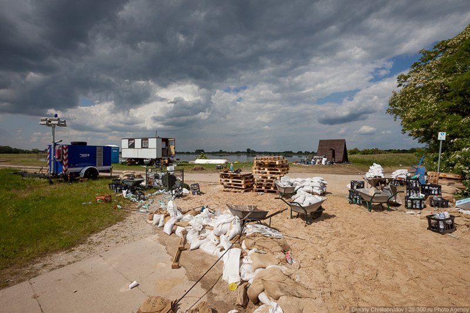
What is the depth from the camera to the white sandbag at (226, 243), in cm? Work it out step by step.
Edges: (220, 236), (229, 247)
Actual size across the line of sight ~ 33.7 cm
Size in the image = sqrt((229 - 220)**2 + (247 - 236)**2) = 14 px
Focal length ~ 220 px
Depth = focal length * actual size / size in the image = 220 * 33.7 / 14 = 529.6 cm
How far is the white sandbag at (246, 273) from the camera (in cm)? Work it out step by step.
Edges: (247, 263), (247, 281)
Actual size across the line of sight ~ 32.2 cm
Size in the image = 281 - 263 = 18 px
Depth = focal length * actual size / size in the image = 220 * 32.2 / 18 = 393.6 cm
